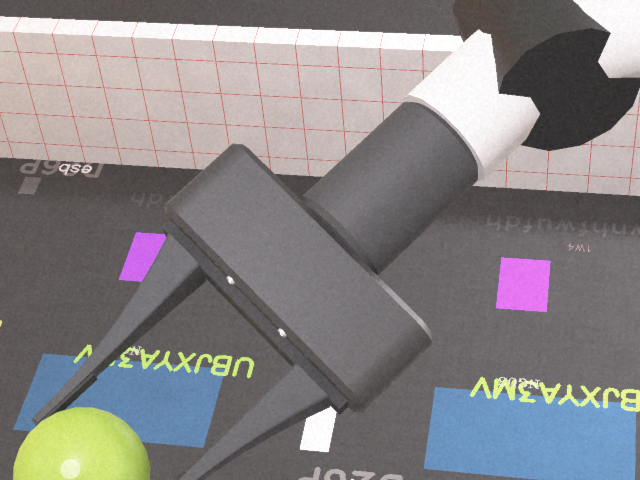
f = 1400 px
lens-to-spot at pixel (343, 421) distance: 102.2 cm
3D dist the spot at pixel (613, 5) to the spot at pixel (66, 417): 30.5 cm
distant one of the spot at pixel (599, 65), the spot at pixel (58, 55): the spot at pixel (58, 55)
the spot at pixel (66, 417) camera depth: 61.2 cm
